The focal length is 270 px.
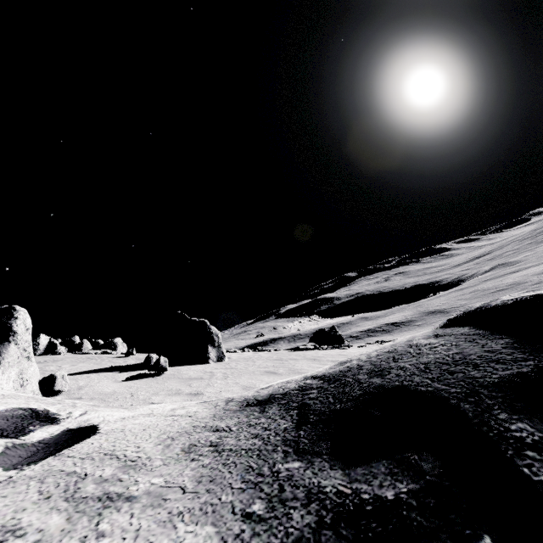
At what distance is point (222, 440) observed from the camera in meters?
2.70

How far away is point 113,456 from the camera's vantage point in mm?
2473

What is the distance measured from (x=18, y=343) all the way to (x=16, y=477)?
231 inches

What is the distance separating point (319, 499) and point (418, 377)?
1541 mm

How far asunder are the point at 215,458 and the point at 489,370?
104 inches

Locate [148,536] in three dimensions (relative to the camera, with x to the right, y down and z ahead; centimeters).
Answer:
(-77, 167, 171)

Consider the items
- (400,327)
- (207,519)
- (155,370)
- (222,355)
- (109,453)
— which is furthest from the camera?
(400,327)

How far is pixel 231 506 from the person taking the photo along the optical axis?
1.90m

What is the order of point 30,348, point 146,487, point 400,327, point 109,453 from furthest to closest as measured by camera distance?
point 400,327
point 30,348
point 109,453
point 146,487

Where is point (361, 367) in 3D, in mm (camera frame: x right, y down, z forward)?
(1112, 1185, 3340)

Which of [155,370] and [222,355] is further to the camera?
[222,355]

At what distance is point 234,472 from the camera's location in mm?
2223

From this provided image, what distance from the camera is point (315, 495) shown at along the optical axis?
1.91 meters

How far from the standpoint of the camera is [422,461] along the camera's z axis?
192cm

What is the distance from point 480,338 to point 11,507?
4477 millimetres

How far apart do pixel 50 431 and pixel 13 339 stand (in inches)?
183

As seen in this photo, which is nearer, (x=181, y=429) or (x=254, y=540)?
(x=254, y=540)

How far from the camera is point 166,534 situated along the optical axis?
172 centimetres

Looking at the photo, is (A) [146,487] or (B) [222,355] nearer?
(A) [146,487]

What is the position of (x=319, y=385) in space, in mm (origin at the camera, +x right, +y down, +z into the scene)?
(590, 1405, 3344)

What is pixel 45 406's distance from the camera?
3.71m

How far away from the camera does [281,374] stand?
897 cm

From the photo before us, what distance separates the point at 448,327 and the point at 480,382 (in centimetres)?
161
